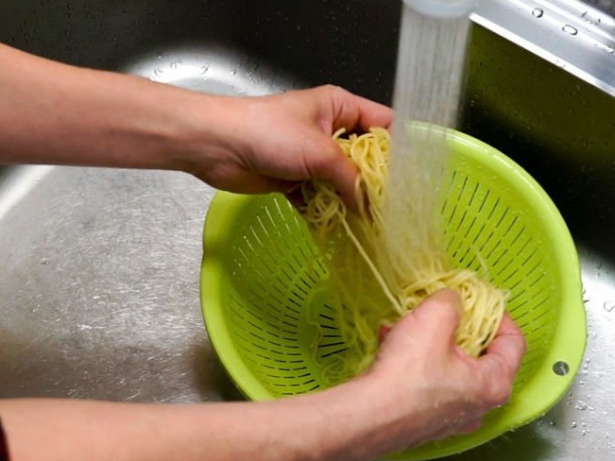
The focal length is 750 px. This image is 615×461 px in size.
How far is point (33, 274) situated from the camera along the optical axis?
1122 millimetres

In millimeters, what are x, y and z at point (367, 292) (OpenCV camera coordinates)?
(74, 77, 938)

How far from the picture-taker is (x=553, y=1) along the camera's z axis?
100 cm

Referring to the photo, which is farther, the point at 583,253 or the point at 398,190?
the point at 583,253

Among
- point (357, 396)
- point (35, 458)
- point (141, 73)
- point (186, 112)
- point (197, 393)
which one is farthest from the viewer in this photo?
point (141, 73)

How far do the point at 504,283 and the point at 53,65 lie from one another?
0.61 metres

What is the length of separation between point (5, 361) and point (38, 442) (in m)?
0.61

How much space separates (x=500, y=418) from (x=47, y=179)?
31.6 inches

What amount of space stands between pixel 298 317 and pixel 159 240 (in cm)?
28

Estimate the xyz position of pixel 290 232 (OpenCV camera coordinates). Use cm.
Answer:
(-2, 0, 104)

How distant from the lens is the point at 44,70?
77 centimetres

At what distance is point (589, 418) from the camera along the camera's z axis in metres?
1.00

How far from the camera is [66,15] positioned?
1133 millimetres

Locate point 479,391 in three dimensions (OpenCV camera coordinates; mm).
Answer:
(159, 149, 697)

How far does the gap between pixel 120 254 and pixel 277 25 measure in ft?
1.44

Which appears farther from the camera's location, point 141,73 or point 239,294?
point 141,73

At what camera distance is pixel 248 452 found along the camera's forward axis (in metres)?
0.59

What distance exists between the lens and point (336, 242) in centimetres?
92

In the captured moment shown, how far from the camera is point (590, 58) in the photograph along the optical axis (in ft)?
3.09

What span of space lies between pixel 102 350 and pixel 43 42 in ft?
1.56

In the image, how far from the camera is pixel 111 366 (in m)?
1.04

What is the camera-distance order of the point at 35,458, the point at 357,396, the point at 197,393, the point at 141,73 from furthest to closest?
the point at 141,73
the point at 197,393
the point at 357,396
the point at 35,458

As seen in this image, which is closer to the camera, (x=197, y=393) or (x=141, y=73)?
(x=197, y=393)
